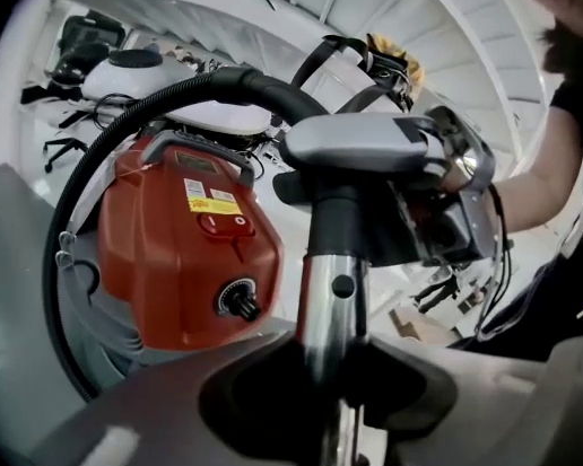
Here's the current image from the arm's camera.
Input: Estimate how far pixel [275, 255] lies from pixel [188, 289] in the physical scene. Answer in inches. Number only.
Output: 3.8
Input: Is pixel [334, 340] more in the foreground than pixel [412, 275]? Yes or no?
Output: Yes.
Input: How far is it from pixel [399, 200] over to pixel [334, 340]? Answer in inches. Number only.
Output: 4.6
Input: I want to know how far pixel [275, 255] is from the camera. Answer in inches. Number only.
Output: 7.5
